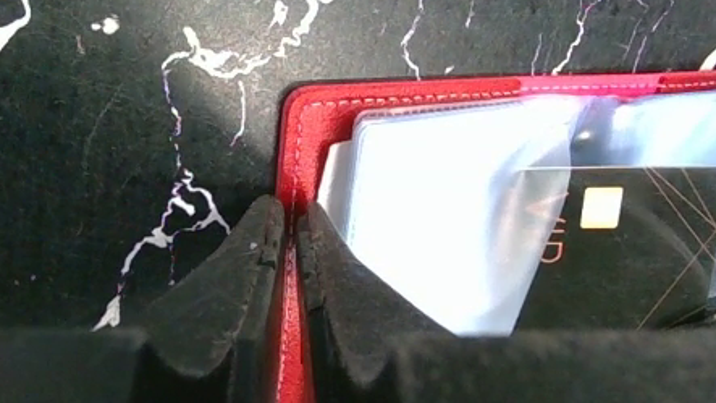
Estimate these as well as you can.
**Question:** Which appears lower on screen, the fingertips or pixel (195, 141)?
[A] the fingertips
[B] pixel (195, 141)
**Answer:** [A]

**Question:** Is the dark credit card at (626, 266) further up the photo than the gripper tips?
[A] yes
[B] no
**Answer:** [B]

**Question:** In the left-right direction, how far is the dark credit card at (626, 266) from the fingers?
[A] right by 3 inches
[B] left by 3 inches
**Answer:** [A]

